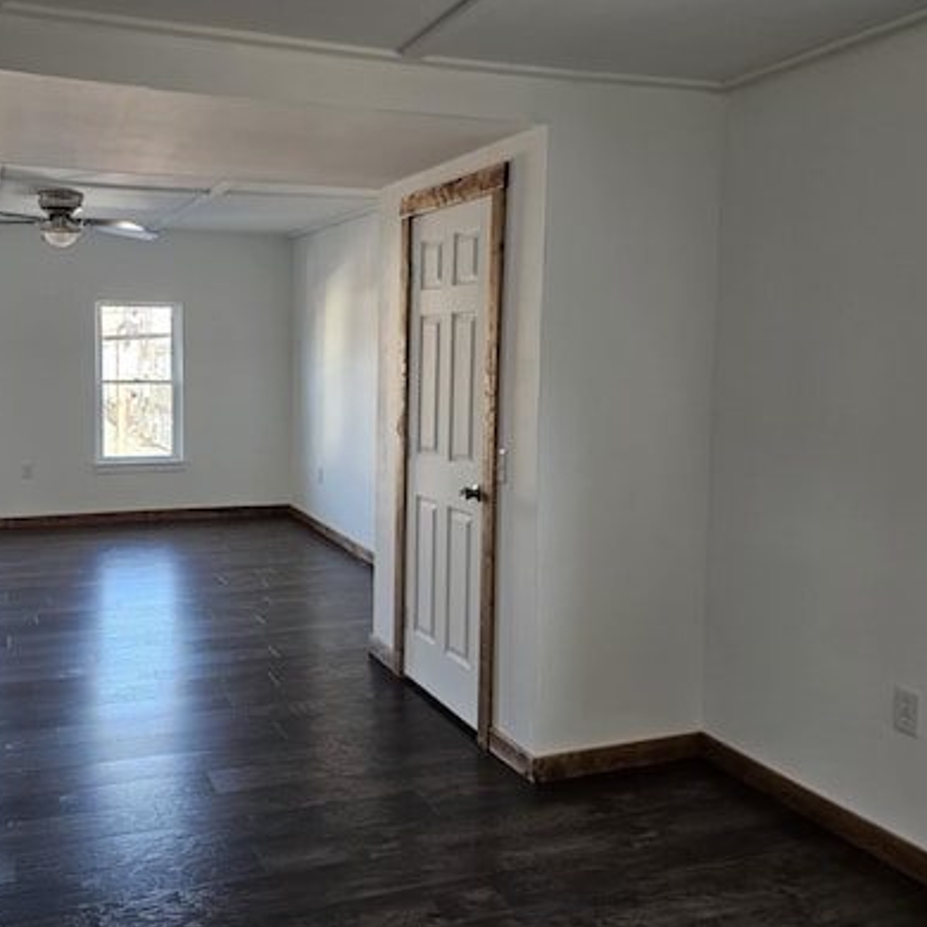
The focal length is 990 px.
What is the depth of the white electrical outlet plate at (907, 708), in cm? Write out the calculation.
Opposite edges: (906, 687), (905, 735)
True size ≈ 13.8 cm
Size in pixels = √((906 - 905)² + (735 - 687)²) = 48 px
Depth = focal length · true size / size in pixels = 990 · 13.8 / 48 = 284.6 cm
